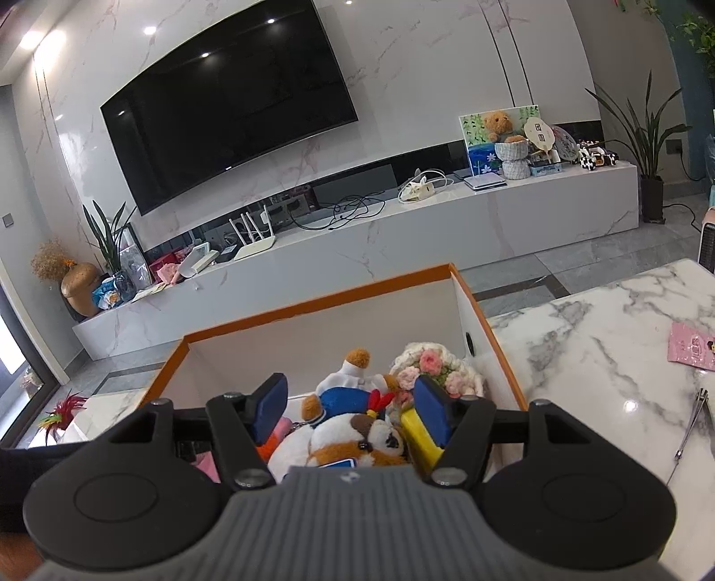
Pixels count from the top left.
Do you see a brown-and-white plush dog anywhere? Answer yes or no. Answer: yes
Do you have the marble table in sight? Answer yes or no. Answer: yes
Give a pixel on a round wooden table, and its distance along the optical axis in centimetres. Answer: I can't spot any round wooden table.
